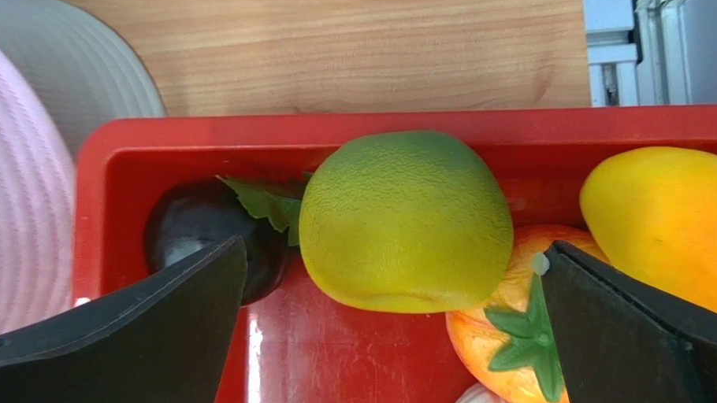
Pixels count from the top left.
farther from camera (the tray at (462,125) vs the green fruit at (405,222)) ... the tray
depth reading for the point at (399,141) ... 15.9 centimeters
front-most of the mango at (711,231), the dark fruit at (189,238) ... the mango
depth reading for the small orange fruit at (492,344) ... 19.5 centimeters
the point at (459,308) z-depth ... 16.9 centimeters
estimated depth of the point at (309,66) ... 27.6 centimeters
further back: the point at (450,283) or the point at (507,103) ... the point at (507,103)
3D distance between the tray at (462,125) and the mango at (711,231) ... 8.7 centimeters
